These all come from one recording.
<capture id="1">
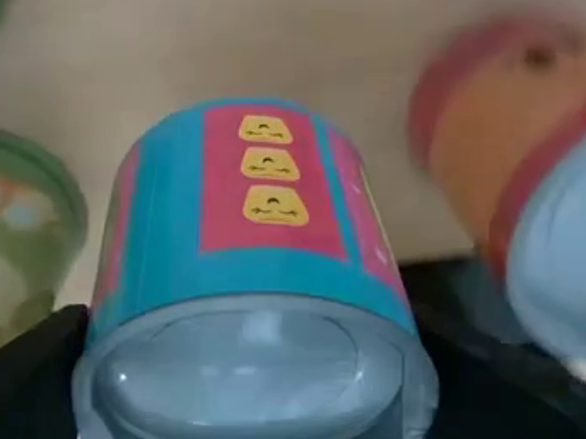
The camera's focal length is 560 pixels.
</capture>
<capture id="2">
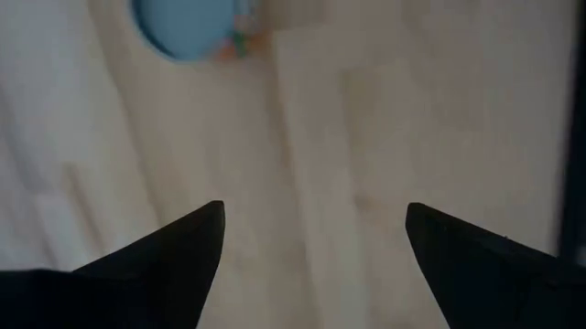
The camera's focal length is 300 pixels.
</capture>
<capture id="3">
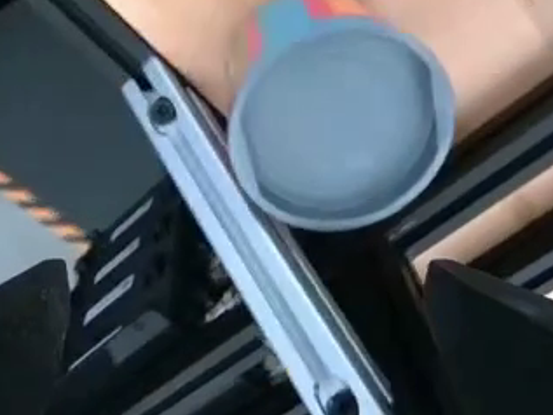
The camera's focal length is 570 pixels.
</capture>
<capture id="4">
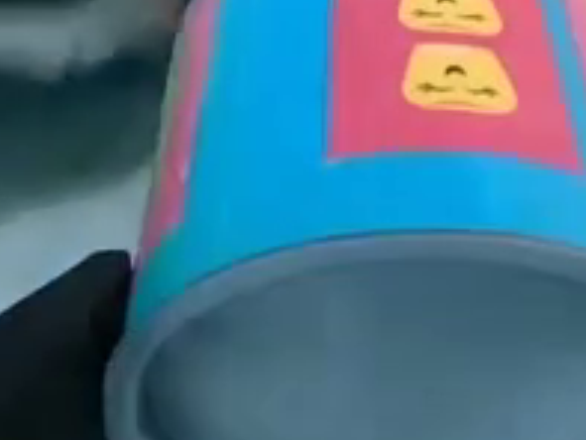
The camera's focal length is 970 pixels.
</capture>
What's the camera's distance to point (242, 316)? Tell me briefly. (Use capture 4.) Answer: Estimated at 9.9 centimeters.
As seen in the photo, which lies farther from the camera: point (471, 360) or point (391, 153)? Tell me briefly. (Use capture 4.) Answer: It would be point (471, 360).
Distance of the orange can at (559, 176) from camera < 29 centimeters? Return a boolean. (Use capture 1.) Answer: True
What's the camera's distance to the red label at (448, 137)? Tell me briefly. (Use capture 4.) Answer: Close to 8.0 centimeters.
